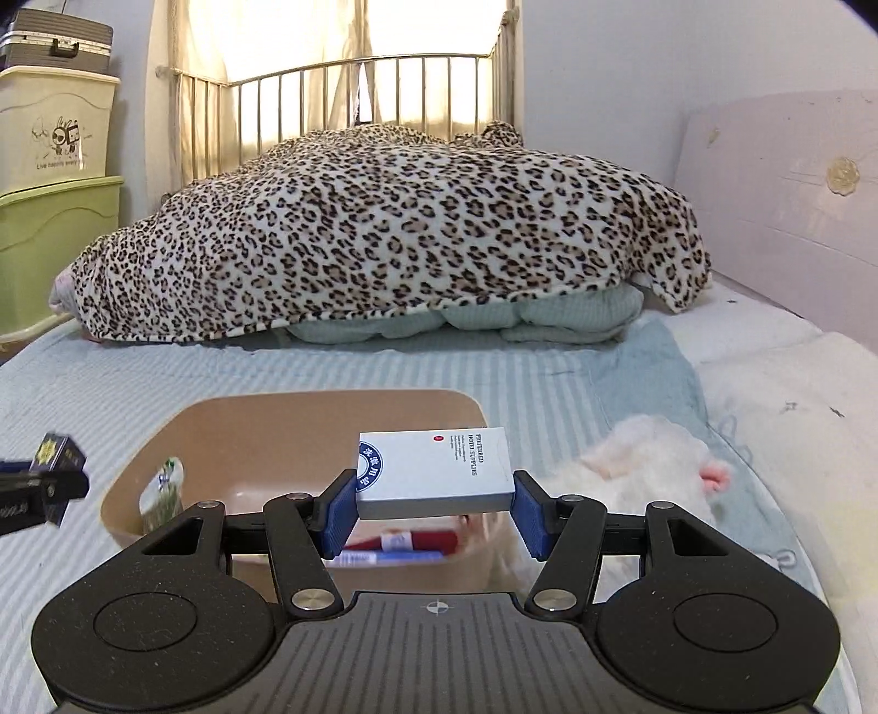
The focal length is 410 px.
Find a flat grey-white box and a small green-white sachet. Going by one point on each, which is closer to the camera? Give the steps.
Flat grey-white box: at (435, 472), depth ≈ 13.2 cm
Small green-white sachet: at (164, 488), depth ≈ 28.1 cm
Compare the depths: 13.2 < 28.1
Answer: flat grey-white box
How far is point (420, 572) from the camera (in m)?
0.20
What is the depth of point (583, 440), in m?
0.48
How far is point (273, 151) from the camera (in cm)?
135.2
